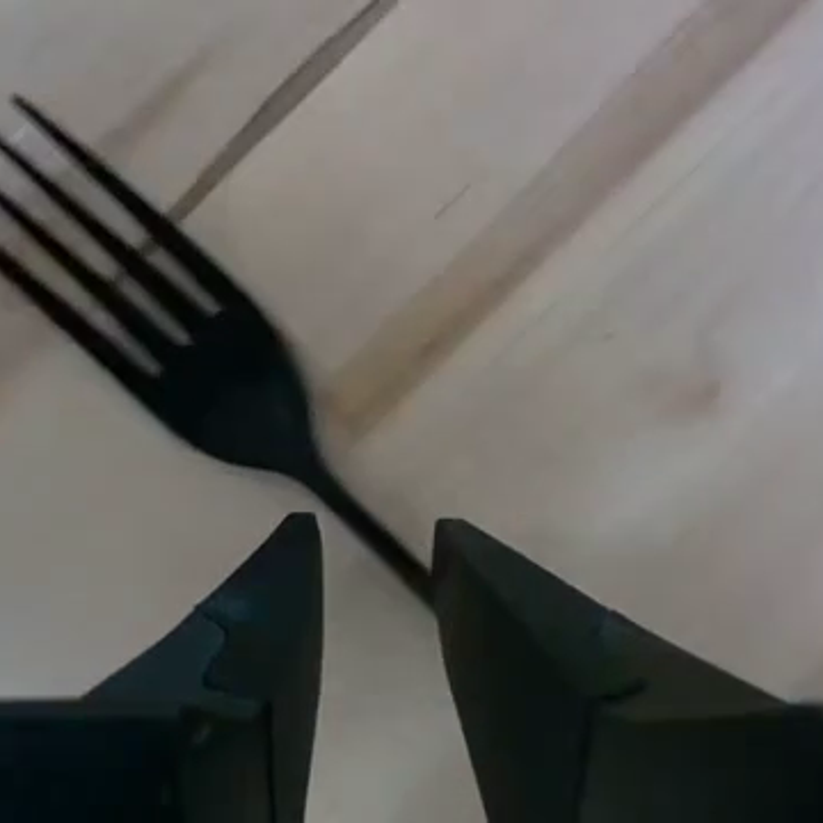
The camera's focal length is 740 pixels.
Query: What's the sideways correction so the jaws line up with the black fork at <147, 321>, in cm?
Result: 3.5 centimeters left.
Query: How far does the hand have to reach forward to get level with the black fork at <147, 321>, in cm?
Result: Approx. 1.4 centimeters.
